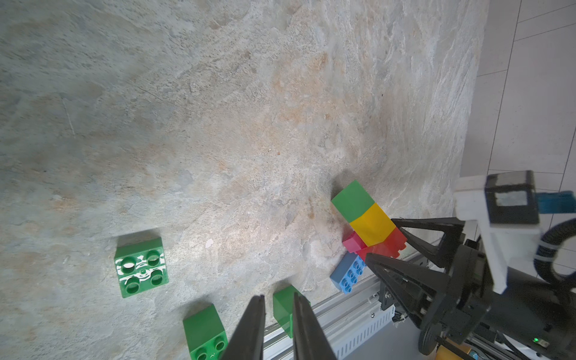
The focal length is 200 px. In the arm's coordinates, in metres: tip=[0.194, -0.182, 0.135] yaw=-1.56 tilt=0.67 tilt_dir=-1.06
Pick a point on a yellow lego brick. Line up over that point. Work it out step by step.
Yellow lego brick: pixel (373, 225)
Spot straight below the gripper: (207, 226)
Error right in the image ≈ 0.187 m
Error up in the image ≈ -0.020 m
Image right, in the arm's axes = (cos(yaw), sin(yaw)) = (cos(-1.56), sin(-1.56)) = (0.011, -1.000)
Image up, in the arm's axes = (-sin(yaw), cos(yaw)) = (1.000, 0.011)
Move = error right · image right + error up · image up = 0.187 · (0.011, -1.000) + (-0.020) · (1.000, 0.011) = (-0.018, -0.187) m
Target = tip + move = (0.194, -0.182) + (-0.018, -0.187) = (0.176, -0.369) m
Length of the move = √((-0.018)² + (-0.187)²) = 0.188 m
Lined up to begin with (within 0.02 m)? 0.188 ≥ 0.02, so no
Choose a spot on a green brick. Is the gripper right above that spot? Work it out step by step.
Green brick: pixel (139, 259)
Spot straight below the gripper: (207, 226)
Error right in the image ≈ -0.056 m
Error up in the image ≈ -0.010 m
Image right, in the arm's axes = (cos(yaw), sin(yaw)) = (cos(-1.56), sin(-1.56)) = (0.011, -1.000)
Image up, in the arm's axes = (-sin(yaw), cos(yaw)) = (1.000, 0.011)
Move = error right · image right + error up · image up = -0.056 · (0.011, -1.000) + (-0.010) · (1.000, 0.011) = (-0.011, 0.056) m
Target = tip + move = (0.194, -0.182) + (-0.011, 0.056) = (0.183, -0.126) m
Length of the move = √((-0.011)² + 0.056²) = 0.057 m
Lined up (within 0.02 m)? 0.057 ≥ 0.02, so no
